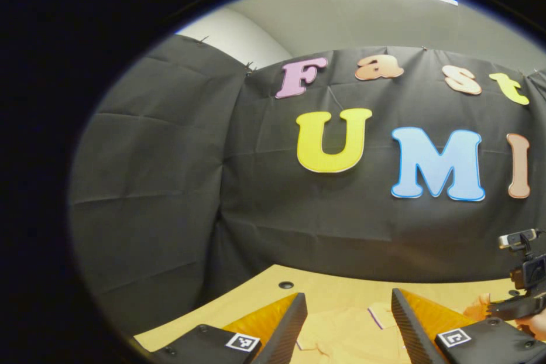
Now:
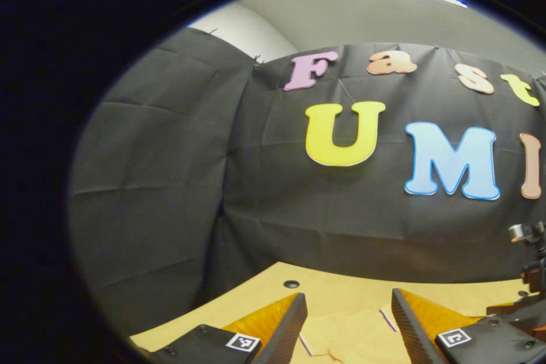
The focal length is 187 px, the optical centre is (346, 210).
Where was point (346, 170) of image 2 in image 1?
[336, 175]
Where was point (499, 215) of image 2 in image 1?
[485, 215]
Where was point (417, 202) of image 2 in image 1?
[404, 205]
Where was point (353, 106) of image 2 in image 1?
[341, 113]
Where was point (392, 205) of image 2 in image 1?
[380, 209]
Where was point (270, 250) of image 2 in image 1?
[267, 253]
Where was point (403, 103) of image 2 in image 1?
[390, 108]
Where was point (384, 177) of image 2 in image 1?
[372, 181]
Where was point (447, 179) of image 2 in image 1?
[432, 183]
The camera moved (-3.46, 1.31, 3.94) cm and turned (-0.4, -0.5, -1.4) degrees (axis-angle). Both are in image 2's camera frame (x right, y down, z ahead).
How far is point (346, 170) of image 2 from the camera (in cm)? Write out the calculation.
In image 1: (336, 175)
Lens distortion: too large to triangulate
Estimated depth ~ 73.1 cm
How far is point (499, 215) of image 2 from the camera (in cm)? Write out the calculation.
In image 1: (485, 215)
Lens distortion: too large to triangulate
Estimated depth ~ 57.8 cm
